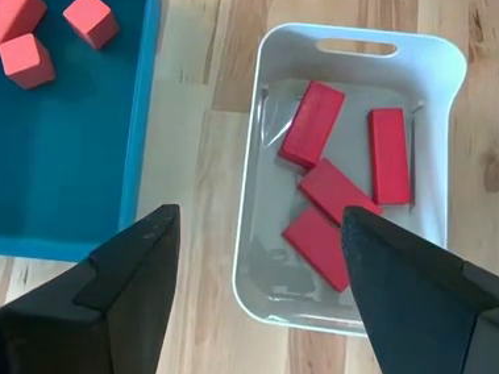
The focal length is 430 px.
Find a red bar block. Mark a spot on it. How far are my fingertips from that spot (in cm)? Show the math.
Where the fingertips would meet: at (269, 227), depth ≈ 11.0 cm
Red bar block: at (327, 187), depth ≈ 32.5 cm
Forward = object depth - fingertip depth = 32.5 - 11.0 = 21.5 cm
Right of the fingertips ≈ 6.4 cm
Down from the fingertips ≈ 0.7 cm
Straight-line distance = √(forward² + right² + down²) = √(21.5² + 6.4² + 0.7²) = 22.4 cm
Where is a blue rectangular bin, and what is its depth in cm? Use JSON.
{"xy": [3, 169], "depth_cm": 35.4}
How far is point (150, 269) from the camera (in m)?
0.08
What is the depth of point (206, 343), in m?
0.32
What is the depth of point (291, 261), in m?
0.33
